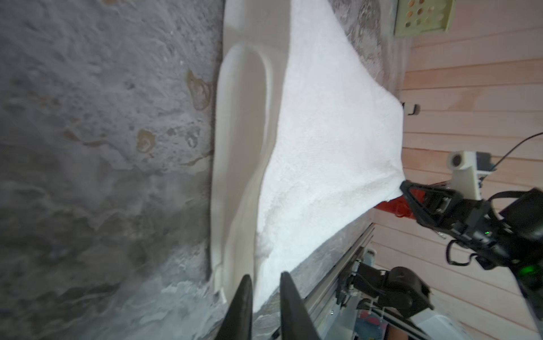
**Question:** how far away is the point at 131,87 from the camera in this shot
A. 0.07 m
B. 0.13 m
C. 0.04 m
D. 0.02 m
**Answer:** A.

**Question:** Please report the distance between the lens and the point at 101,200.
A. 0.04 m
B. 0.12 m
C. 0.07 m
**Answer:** C.

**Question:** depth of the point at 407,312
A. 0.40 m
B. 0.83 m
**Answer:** A.

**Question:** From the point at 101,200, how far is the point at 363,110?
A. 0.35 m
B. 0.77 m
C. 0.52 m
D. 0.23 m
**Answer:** D.

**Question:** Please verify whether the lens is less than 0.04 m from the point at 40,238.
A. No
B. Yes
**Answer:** A.

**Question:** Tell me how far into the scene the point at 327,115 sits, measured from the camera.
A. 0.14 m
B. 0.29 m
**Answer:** A.

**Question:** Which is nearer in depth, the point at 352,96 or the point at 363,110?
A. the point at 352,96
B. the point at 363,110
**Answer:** A.

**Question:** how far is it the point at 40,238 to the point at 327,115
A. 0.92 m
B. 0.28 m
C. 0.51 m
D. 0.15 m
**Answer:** D.

